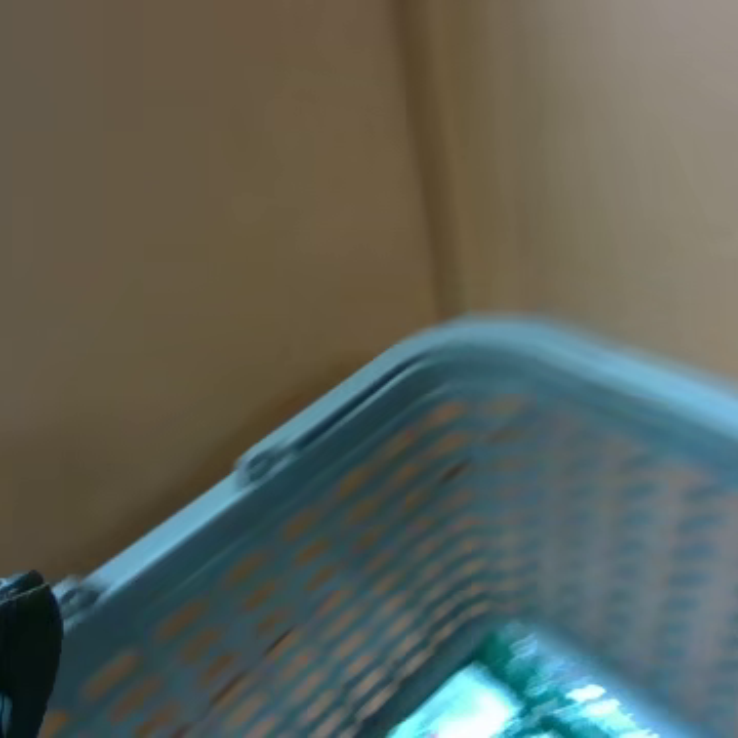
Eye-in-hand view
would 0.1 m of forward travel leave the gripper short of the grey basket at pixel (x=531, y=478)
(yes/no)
yes
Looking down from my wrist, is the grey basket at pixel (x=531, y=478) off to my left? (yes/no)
no
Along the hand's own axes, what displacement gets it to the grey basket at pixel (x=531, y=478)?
0.073 m right / 0.158 m down / 0.255 m forward
